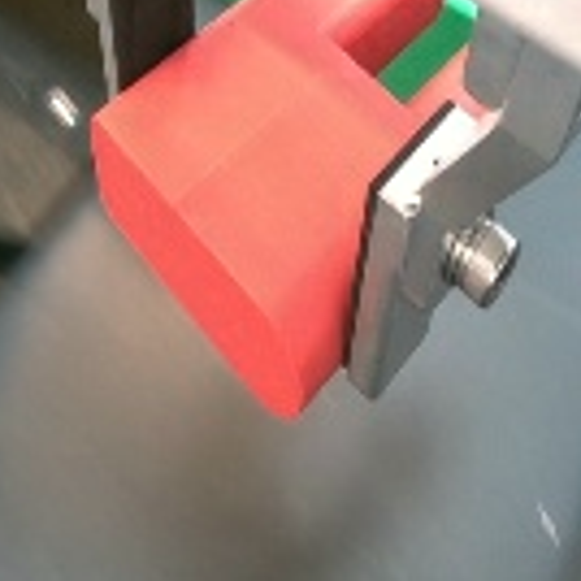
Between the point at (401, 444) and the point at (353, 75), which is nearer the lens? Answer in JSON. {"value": "point at (353, 75)"}
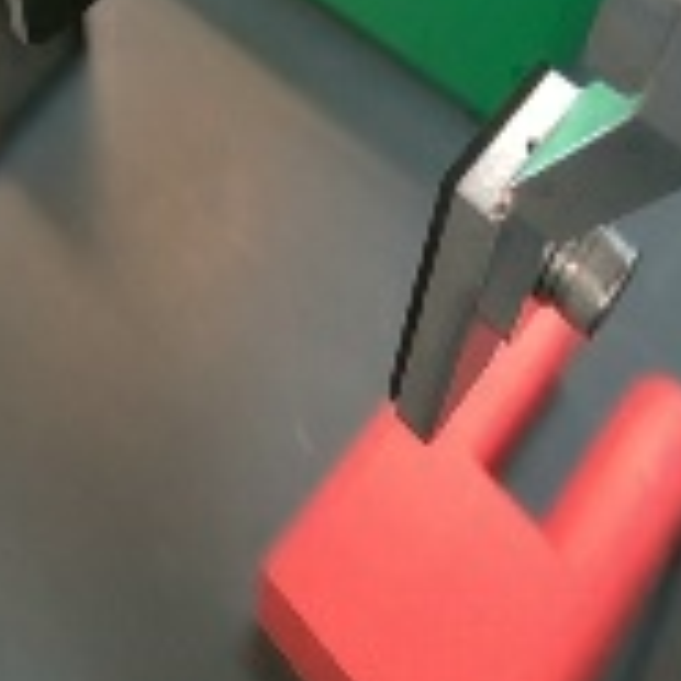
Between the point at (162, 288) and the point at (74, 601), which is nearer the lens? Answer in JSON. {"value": "point at (74, 601)"}
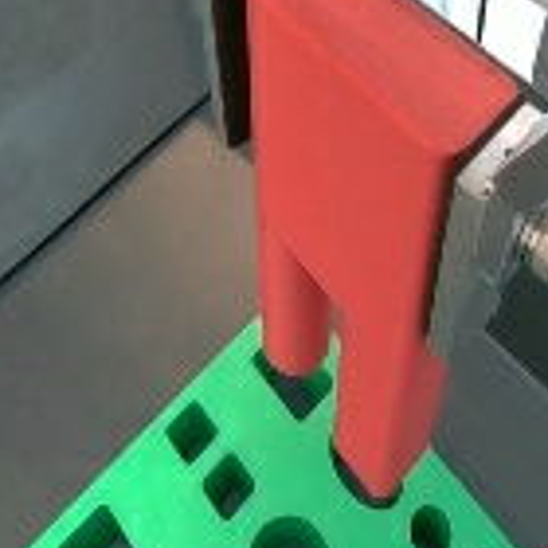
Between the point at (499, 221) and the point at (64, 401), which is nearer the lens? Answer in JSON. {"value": "point at (499, 221)"}
